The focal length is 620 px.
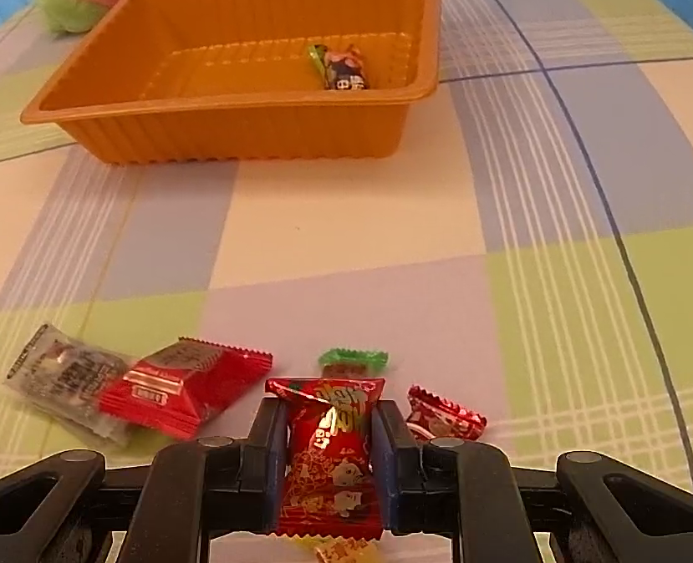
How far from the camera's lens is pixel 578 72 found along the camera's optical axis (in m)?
0.419

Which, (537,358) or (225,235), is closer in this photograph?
(537,358)

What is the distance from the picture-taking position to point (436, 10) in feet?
1.231

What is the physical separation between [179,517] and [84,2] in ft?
2.156

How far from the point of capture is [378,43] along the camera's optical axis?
1.556 ft

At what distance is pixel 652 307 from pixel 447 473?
222mm

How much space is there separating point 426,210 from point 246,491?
0.888 ft

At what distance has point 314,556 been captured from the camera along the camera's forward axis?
223 mm

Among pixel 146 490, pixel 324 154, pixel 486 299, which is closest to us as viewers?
pixel 146 490

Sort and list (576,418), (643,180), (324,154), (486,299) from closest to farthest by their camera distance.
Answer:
(576,418) → (486,299) → (643,180) → (324,154)

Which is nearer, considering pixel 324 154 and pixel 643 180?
pixel 643 180

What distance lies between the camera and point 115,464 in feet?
0.858

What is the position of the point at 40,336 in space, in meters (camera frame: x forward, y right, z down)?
(0.294, -0.156, 0.029)

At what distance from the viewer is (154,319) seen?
0.319 metres

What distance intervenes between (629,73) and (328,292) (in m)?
0.284

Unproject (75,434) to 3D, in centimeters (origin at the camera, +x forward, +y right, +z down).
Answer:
(27.5, -12.9, 7.4)

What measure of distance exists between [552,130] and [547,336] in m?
0.164

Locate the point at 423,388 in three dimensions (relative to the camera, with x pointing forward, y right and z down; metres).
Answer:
(0.268, 0.033, 0.046)

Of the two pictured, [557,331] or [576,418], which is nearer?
[576,418]

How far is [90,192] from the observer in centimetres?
40.9

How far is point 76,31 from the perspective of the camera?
0.622m

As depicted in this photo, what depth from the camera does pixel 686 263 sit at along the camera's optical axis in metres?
0.289

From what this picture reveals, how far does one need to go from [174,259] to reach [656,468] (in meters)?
0.271
